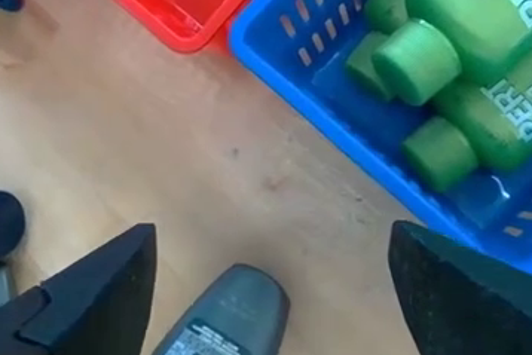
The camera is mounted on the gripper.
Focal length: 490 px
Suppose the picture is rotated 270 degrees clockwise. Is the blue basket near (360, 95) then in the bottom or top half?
top

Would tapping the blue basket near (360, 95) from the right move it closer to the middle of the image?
yes

